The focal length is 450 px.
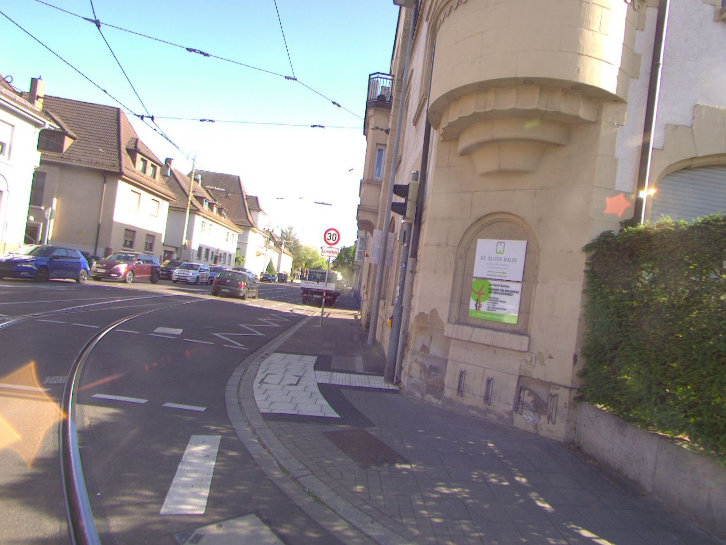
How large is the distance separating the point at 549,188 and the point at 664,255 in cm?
174

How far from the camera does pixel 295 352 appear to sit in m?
9.43

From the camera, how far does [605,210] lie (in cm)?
492

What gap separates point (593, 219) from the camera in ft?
16.1

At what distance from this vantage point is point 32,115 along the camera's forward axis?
78.9 feet

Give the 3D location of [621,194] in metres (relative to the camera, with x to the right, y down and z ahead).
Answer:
(2.95, -0.86, 4.94)

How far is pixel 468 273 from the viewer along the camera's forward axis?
6.05m

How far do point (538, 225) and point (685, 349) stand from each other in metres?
2.31

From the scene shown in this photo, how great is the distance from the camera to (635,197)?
495 cm

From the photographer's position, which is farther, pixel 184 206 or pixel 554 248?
pixel 184 206

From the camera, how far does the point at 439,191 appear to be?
6.33 metres

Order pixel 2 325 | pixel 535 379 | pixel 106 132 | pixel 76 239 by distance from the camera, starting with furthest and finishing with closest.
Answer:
pixel 106 132 → pixel 76 239 → pixel 2 325 → pixel 535 379

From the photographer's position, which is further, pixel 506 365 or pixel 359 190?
pixel 359 190

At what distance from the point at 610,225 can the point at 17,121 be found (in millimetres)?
28409

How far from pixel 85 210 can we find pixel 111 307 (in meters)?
25.2

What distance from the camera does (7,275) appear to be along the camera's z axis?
16.9m

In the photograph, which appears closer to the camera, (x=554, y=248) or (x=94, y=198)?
(x=554, y=248)

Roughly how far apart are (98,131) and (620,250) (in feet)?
133

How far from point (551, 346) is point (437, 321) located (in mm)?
1617

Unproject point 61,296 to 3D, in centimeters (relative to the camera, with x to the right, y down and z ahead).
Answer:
(-888, 69, 1389)

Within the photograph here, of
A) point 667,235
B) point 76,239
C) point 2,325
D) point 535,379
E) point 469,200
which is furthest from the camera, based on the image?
point 76,239

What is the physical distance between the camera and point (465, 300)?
19.9 ft

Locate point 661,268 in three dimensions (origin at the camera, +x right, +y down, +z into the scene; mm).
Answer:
(2654, -33, 3800)
